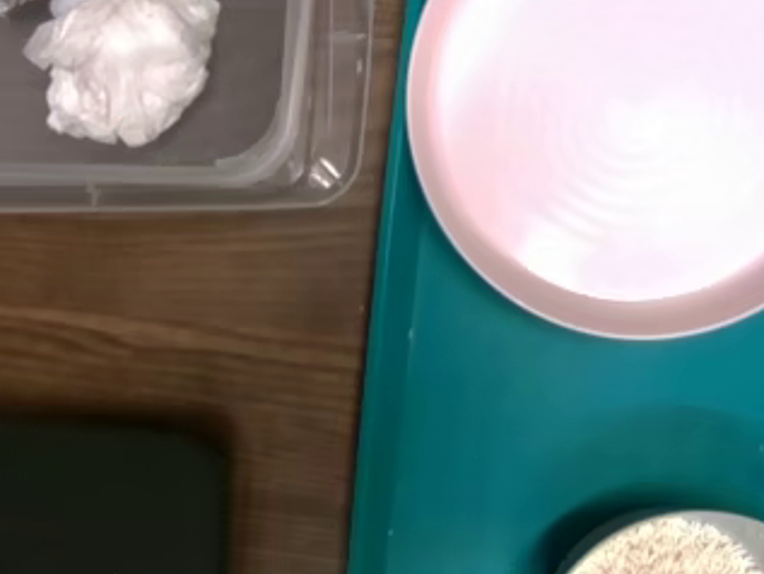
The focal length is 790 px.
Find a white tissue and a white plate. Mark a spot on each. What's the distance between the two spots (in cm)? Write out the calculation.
White tissue: at (124, 39), depth ≈ 29.3 cm
White plate: at (654, 78), depth ≈ 31.7 cm
Difference across the image ≈ 20.8 cm
Depth difference = 31.7 − 29.3 = 2.4 cm
Total distance = √(difference across the image² + depth difference²) = √(20.8² + 2.4²) = 20.9 cm
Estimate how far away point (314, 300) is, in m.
0.34
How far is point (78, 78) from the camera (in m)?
0.30
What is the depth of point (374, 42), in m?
0.32
